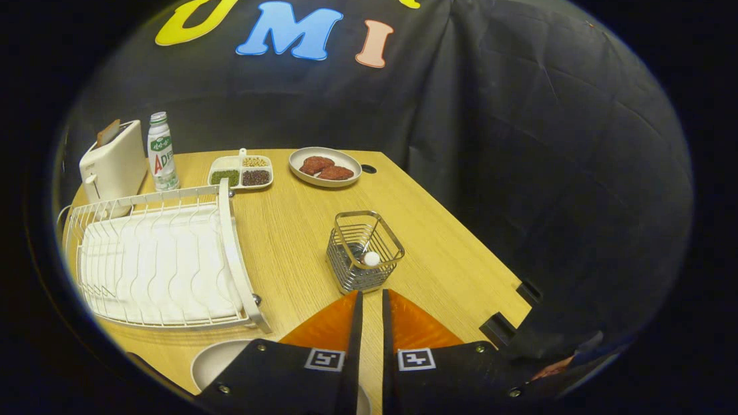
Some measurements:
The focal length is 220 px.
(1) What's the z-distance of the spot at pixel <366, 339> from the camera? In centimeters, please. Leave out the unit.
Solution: 24.2
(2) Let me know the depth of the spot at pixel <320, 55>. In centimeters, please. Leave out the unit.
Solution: 60.0
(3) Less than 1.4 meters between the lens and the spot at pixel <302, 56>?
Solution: yes
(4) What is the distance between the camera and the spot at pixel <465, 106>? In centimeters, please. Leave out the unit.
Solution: 86.3
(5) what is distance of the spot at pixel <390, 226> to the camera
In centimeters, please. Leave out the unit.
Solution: 49.1
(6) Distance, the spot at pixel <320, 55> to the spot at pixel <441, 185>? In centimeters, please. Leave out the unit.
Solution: 91.1
